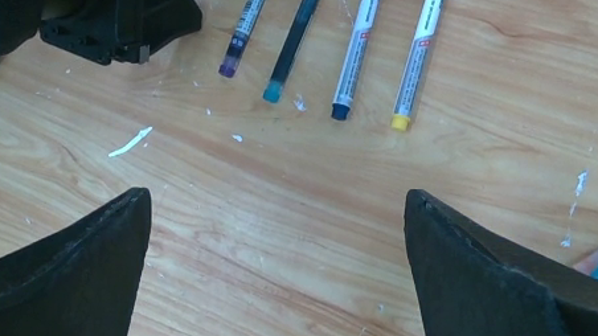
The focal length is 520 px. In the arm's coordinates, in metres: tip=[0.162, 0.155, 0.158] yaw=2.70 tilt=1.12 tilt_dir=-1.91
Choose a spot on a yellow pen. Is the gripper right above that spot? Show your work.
Yellow pen: at (433, 9)
Going straight down, the gripper lands at: (323, 228)
Error right in the image: about 0.068 m
Error up in the image: about 0.123 m
Image right, in the arm's axes = (cos(yaw), sin(yaw)) = (cos(2.70), sin(2.70)) = (-0.904, 0.427)
Image up, in the arm's axes = (-sin(yaw), cos(yaw)) = (-0.427, -0.904)
Move = error right * image right + error up * image up = 0.068 * (-0.904, 0.427) + 0.123 * (-0.427, -0.904) = (-0.114, -0.082) m
Goal = tip + move = (0.162, 0.155) + (-0.114, -0.082) = (0.048, 0.073) m
Distance to move = sqrt((-0.114)^2 + (-0.082)^2) = 0.140 m
Lined up (within 0.02 m)? 0.140 >= 0.02, so no
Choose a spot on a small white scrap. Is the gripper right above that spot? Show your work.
Small white scrap: at (131, 143)
Going straight down, the gripper lands at: (323, 228)
Error right in the image: about -0.123 m
Error up in the image: about 0.056 m
Image right, in the arm's axes = (cos(yaw), sin(yaw)) = (cos(2.70), sin(2.70)) = (-0.904, 0.427)
Image up, in the arm's axes = (-sin(yaw), cos(yaw)) = (-0.427, -0.904)
Move = error right * image right + error up * image up = -0.123 * (-0.904, 0.427) + 0.056 * (-0.427, -0.904) = (0.087, -0.103) m
Goal = tip + move = (0.162, 0.155) + (0.087, -0.103) = (0.249, 0.052) m
Distance to move = sqrt(0.087^2 + (-0.103)^2) = 0.135 m
Lined up (within 0.02 m)? 0.135 >= 0.02, so no
